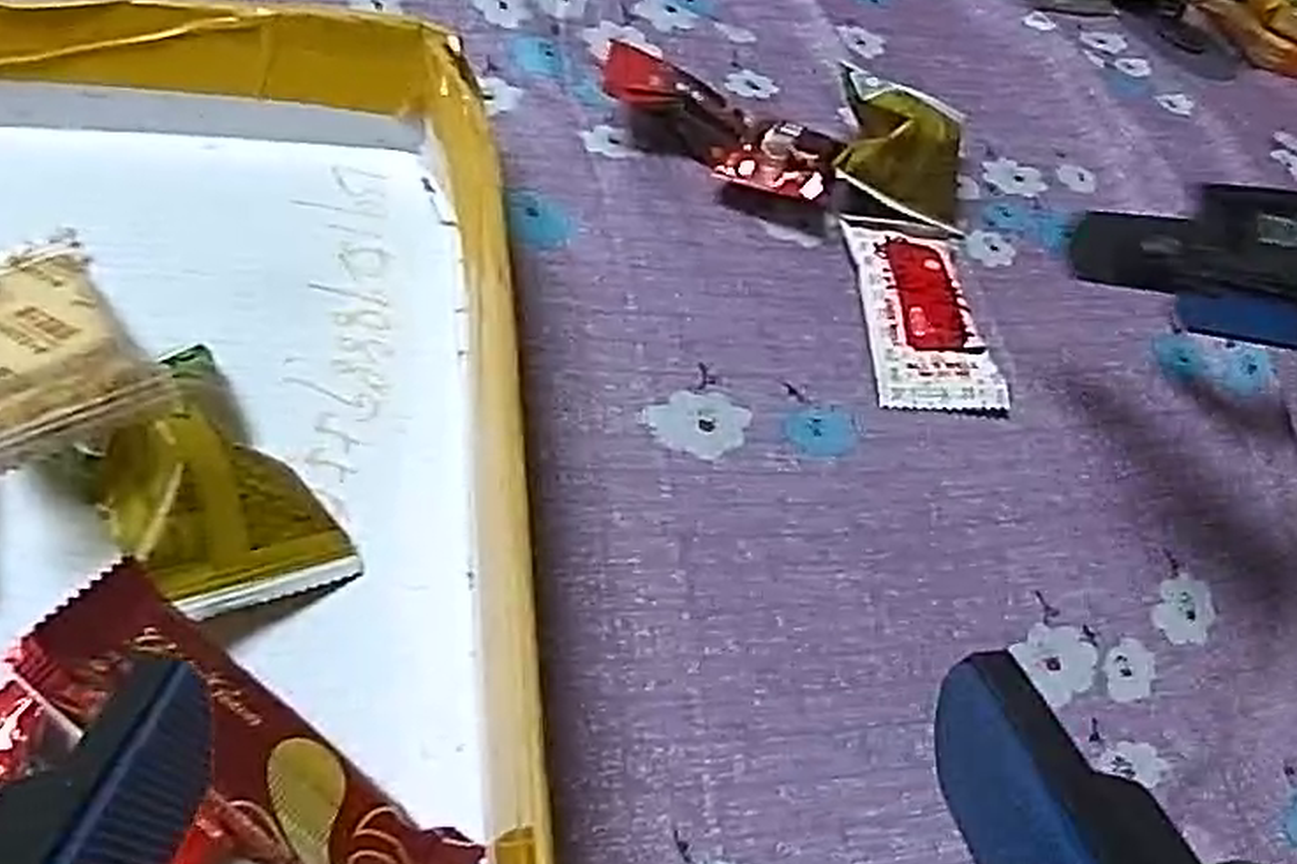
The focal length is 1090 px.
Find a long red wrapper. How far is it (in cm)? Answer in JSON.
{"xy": [247, 801], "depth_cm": 16.3}
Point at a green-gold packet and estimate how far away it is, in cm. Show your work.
Location: (214, 499)
Endpoints: (136, 418), (292, 597)
Span in the image = sqrt((292 - 136)^2 + (597 - 418)^2) = 237 px
Actual span ≈ 4.7 cm
Distance = focal length * actual span / span in the image = 1090 * 4.7 / 237 = 21.6 cm
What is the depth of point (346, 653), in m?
0.208
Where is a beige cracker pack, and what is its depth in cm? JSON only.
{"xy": [37, 351], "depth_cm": 20.4}
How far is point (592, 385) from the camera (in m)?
0.273
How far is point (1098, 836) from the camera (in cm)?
8.0
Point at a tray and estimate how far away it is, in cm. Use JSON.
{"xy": [499, 457], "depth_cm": 20.6}
